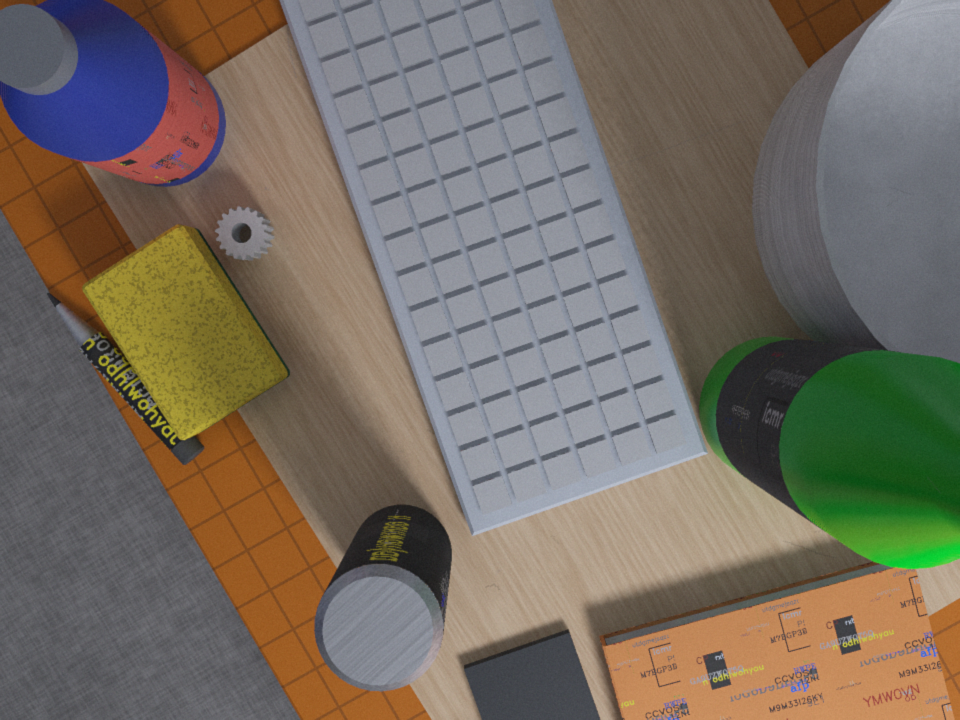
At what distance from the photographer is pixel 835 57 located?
0.466 meters

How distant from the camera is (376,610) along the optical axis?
16.78 inches

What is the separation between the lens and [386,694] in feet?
1.861

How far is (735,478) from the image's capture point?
1.831ft

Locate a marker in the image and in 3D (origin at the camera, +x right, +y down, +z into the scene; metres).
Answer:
(126, 382), at (-0.183, 0.012, 0.543)

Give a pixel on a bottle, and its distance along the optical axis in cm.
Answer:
[107,92], 41.3 cm

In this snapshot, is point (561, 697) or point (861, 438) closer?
point (861, 438)

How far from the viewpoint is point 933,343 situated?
1.803 ft

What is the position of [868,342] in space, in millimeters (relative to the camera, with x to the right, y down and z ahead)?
(168, -8, 455)

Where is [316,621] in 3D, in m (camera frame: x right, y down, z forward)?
(-0.067, 0.107, 0.430)

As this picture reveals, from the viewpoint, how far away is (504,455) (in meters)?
0.540

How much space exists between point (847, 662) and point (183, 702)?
1.060 meters

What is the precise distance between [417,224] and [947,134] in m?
0.278

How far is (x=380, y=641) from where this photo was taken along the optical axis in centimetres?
42.7

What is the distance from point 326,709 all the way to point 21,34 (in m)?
0.369

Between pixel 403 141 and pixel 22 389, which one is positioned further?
pixel 22 389

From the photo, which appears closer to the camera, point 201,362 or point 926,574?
point 201,362

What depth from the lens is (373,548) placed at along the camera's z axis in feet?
1.503

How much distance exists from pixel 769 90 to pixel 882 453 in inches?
10.59
